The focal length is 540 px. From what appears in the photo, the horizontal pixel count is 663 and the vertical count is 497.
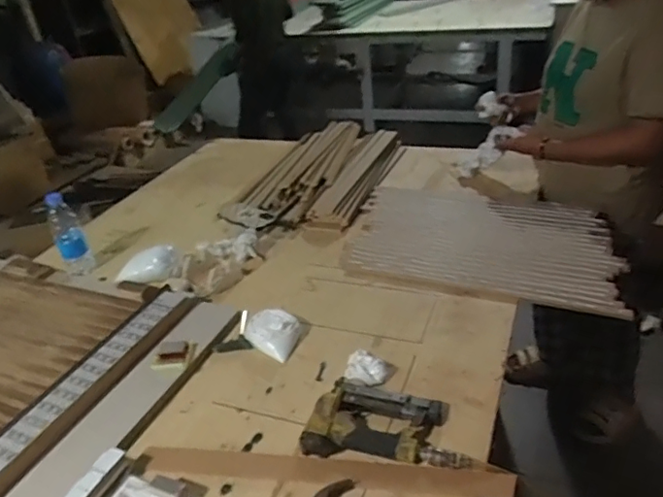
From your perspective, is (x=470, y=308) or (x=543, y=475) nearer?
(x=470, y=308)

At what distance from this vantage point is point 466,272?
117.5cm

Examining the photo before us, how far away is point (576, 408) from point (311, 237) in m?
1.048

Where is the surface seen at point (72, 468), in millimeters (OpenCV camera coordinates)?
(-401, 341, 844)

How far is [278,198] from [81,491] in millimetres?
974

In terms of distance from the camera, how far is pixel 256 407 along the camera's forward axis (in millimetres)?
925

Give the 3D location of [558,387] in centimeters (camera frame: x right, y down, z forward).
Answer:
(74.2, 45.5, 177.8)

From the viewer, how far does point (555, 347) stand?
5.925ft

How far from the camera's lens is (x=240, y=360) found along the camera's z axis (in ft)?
3.351

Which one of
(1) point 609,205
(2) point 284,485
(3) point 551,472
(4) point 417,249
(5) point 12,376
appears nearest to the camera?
(2) point 284,485

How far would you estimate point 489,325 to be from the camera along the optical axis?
1.041m

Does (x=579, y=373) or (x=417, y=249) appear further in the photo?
(x=579, y=373)

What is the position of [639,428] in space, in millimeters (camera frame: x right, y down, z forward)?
(938, 549, 1659)

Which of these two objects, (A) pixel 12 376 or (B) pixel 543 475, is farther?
(B) pixel 543 475

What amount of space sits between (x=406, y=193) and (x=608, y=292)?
635 mm

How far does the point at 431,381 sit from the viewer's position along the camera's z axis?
36.12 inches

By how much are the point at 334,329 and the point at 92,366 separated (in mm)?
445

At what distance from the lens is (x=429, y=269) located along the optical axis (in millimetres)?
1201

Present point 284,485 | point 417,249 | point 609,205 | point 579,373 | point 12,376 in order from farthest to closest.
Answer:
point 579,373 → point 609,205 → point 417,249 → point 12,376 → point 284,485

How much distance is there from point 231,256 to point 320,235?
0.239 metres

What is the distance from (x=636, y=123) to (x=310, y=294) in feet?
2.643

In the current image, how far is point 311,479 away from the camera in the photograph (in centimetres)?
78.5

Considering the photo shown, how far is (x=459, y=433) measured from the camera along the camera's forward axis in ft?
2.730
